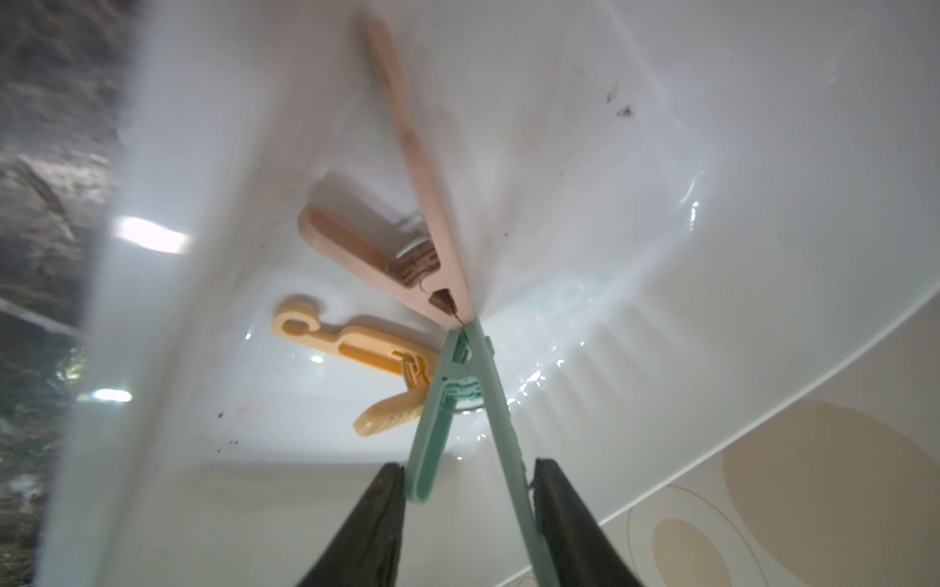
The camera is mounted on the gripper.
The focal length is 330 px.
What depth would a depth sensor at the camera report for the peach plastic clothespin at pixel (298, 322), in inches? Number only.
4.0

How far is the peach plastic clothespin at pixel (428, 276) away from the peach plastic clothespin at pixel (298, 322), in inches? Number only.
1.8

